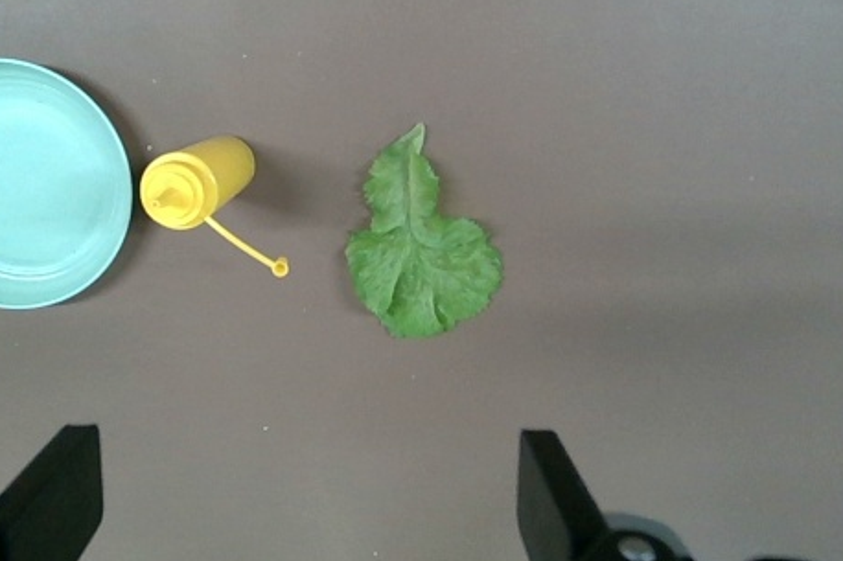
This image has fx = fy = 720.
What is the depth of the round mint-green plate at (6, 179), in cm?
57.0
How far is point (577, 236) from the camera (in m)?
0.568
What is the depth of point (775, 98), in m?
0.545
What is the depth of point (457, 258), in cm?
56.4
